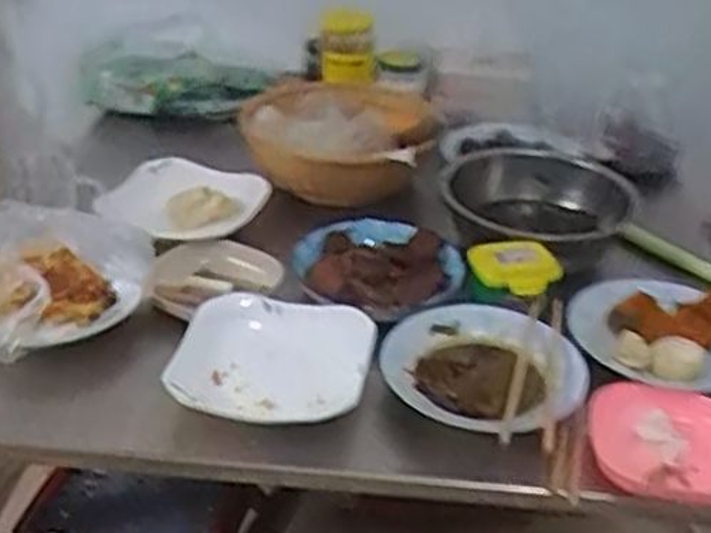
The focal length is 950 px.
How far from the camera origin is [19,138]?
5.695ft

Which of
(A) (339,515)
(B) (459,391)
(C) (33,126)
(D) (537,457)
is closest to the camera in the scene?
(D) (537,457)

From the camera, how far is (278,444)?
90.4cm

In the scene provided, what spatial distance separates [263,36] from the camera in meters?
1.59

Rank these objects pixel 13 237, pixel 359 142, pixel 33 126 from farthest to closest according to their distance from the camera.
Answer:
pixel 33 126 → pixel 359 142 → pixel 13 237

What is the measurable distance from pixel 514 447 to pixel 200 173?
27.10 inches

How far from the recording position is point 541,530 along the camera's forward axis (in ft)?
4.65

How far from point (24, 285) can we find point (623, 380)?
635 millimetres

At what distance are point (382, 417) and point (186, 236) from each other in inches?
16.64

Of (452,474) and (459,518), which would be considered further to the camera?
(459,518)

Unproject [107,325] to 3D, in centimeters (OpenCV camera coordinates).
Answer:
(-27.6, 6.6, 106.0)

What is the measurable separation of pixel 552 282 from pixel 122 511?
594mm

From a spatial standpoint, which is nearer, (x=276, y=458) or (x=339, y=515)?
(x=276, y=458)

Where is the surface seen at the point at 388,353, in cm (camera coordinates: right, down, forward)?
(3.4, 9.0, 97.8)

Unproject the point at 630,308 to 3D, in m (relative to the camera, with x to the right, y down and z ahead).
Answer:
(0.308, 0.047, 1.056)

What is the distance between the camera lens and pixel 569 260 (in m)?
1.17

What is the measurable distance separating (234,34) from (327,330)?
76.4 cm

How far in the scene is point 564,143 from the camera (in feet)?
4.91

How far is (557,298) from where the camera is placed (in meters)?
1.07

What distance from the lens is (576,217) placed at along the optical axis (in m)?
1.27

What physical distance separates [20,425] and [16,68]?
99.2 centimetres

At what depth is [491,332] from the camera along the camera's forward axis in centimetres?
102.3
